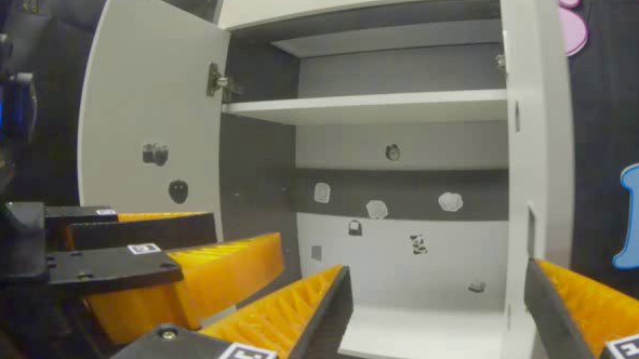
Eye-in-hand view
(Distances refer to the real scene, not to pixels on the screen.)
The distance from point (465, 169) to point (196, 21) is 570 mm.
The scene depth at point (178, 162) is 541 mm.
The distance of point (442, 224) from point (383, 68) is about 373 mm.
Along the camera's viewing axis, point (350, 115) is 538 mm out.
Point (465, 169) lies at roughly 596 mm from the camera.
Measured point to point, point (572, 52) and point (350, 115) are 505 mm apart.
Of the two, point (383, 68) and point (196, 21), the farther is point (383, 68).
